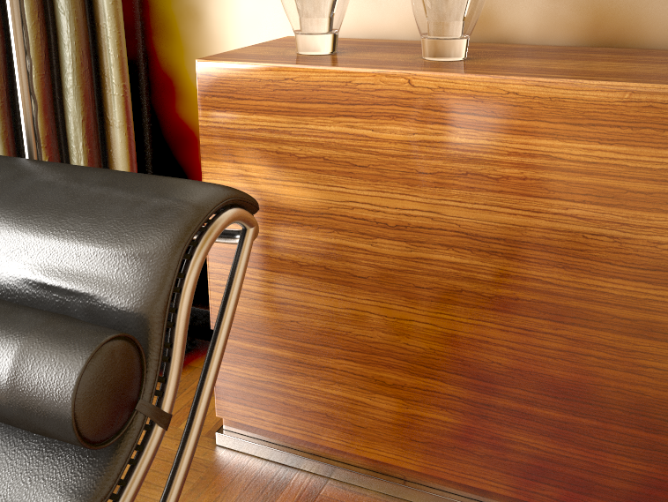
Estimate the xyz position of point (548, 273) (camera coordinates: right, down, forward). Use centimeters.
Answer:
(37, 4, 137)

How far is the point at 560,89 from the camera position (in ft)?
4.11

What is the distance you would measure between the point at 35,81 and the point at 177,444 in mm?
910

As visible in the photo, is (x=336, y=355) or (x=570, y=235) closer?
(x=570, y=235)

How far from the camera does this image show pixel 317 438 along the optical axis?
1708 mm

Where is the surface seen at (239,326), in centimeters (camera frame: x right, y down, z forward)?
(-20, 16, 169)

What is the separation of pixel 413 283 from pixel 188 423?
1.89ft

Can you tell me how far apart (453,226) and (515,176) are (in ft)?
0.48

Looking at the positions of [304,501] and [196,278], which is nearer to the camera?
[196,278]

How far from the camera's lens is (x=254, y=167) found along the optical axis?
1533 millimetres

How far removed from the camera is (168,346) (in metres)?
0.97

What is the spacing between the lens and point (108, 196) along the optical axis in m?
1.04

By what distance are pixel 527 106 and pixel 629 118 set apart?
0.52 ft

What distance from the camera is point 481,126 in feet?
4.34

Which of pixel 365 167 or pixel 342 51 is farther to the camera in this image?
pixel 342 51

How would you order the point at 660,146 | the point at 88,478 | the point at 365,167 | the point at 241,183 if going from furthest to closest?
the point at 241,183 → the point at 365,167 → the point at 660,146 → the point at 88,478

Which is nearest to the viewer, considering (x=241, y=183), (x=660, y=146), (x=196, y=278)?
(x=196, y=278)

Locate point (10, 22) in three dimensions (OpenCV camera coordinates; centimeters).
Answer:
(-56, -40, 131)

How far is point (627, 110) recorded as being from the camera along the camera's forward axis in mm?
1225

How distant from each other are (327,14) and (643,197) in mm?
669

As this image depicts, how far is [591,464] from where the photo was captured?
1.47 meters

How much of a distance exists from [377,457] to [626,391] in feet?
1.73

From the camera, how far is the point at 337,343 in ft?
5.25
